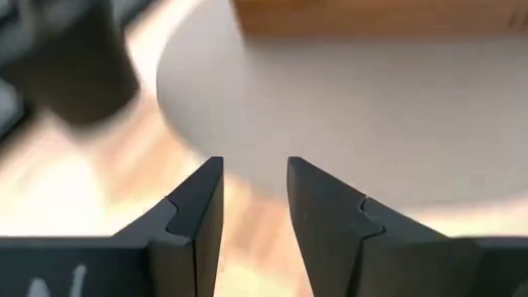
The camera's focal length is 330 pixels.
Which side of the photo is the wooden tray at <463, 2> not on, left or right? Left.
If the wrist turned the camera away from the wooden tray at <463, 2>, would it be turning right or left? Left.
